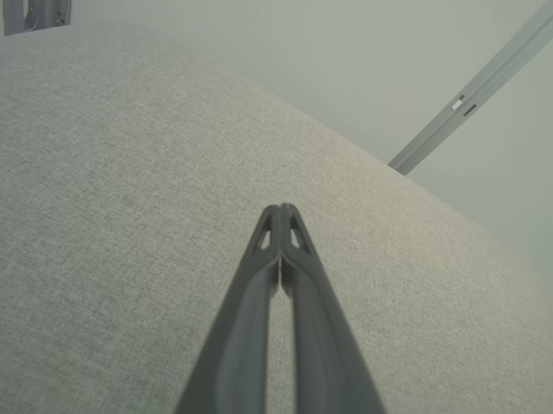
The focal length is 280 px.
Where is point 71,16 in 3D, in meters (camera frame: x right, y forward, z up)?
(-0.547, 0.691, 0.508)

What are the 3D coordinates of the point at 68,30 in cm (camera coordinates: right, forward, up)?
(-23.6, 29.6, 20.1)

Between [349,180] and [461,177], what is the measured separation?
0.646 meters

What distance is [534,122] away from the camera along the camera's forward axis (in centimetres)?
67.8

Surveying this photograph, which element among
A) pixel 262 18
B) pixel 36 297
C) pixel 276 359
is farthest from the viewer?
pixel 262 18

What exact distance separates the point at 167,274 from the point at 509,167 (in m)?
0.937

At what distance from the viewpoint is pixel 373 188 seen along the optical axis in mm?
361

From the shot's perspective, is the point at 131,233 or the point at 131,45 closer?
the point at 131,233

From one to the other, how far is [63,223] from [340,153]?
329 millimetres

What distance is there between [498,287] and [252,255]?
16.12 inches

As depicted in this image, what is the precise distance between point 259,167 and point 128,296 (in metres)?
0.161

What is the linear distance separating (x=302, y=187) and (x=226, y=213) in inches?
3.79

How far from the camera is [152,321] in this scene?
15.2 cm

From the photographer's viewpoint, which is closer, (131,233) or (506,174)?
(131,233)

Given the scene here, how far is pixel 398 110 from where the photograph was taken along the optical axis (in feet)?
2.345

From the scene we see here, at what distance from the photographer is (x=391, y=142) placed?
0.773m

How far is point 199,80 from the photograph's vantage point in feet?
1.104

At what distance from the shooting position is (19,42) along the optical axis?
0.814ft

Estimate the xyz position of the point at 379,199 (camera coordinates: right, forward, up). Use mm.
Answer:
(129, 349, 10)

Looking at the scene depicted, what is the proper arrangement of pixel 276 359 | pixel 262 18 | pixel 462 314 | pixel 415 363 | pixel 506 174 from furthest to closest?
1. pixel 506 174
2. pixel 262 18
3. pixel 462 314
4. pixel 415 363
5. pixel 276 359

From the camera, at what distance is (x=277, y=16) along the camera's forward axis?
2.063ft

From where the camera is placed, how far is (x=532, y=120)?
675mm

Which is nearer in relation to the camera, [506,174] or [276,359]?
[276,359]
